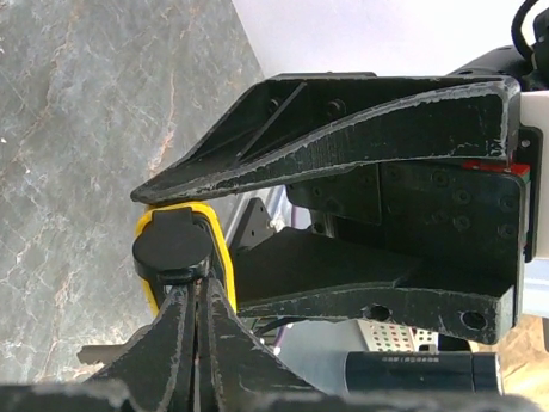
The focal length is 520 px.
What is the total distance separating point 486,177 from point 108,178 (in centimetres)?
27.4

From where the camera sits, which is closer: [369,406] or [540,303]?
[369,406]

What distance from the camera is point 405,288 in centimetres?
19.4

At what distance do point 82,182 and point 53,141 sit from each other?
3.5 centimetres

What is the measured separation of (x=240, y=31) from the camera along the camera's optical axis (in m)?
0.626

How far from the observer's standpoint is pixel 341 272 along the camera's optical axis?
20.5cm

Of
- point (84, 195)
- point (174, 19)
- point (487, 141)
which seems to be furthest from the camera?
point (174, 19)

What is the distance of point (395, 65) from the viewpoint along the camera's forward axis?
681 millimetres

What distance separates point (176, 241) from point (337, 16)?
21.75 inches

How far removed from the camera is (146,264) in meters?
0.160

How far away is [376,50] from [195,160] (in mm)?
532

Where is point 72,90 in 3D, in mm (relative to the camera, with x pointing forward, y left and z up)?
(351, 143, 82)

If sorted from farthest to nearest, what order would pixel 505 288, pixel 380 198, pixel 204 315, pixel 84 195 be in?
pixel 84 195 → pixel 380 198 → pixel 505 288 → pixel 204 315

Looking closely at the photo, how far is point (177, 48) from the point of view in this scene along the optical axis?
0.489 m

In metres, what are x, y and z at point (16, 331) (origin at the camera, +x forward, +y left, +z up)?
(0.282, 0.151, -0.073)

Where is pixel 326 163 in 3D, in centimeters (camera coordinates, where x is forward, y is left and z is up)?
(17.5, -1.6, 1.4)

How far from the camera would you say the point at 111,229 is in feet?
1.213

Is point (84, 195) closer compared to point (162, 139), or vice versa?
point (84, 195)

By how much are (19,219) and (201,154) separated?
0.163 meters

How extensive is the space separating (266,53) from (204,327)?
2.045 feet

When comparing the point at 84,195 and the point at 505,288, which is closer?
the point at 505,288

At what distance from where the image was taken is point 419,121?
0.546ft

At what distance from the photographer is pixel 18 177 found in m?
0.298
